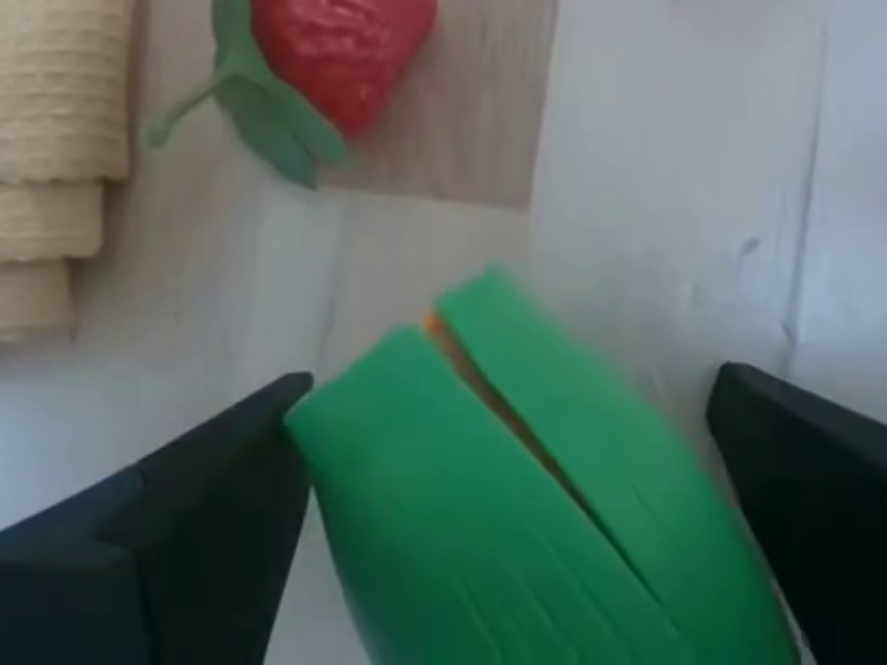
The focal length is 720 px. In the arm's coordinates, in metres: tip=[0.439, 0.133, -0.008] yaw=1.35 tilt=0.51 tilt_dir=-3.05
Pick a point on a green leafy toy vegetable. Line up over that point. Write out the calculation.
Green leafy toy vegetable: pixel (503, 468)
Where the gripper would land: (522, 395)
Error right in the image ≈ 0.000 m
Error up in the image ≈ -0.006 m
Image right, in the arm's axes = (cos(yaw), sin(yaw)) = (cos(1.35), sin(1.35)) = (0.219, 0.976)
Image up, in the arm's axes = (-sin(yaw), cos(yaw)) = (-0.976, 0.219)
Move = error right · image right + error up · image up = 0.000 · (0.219, 0.976) + (-0.006) · (-0.976, 0.219) = (0.006, -0.001) m
Goal = tip + move = (0.439, 0.133) + (0.006, -0.001) = (0.445, 0.132) m
Length of the move = √(0.006² + (-0.001)²) = 0.006 m
Lined up to begin with (within 0.02 m)? 0.006 < 0.02, so yes
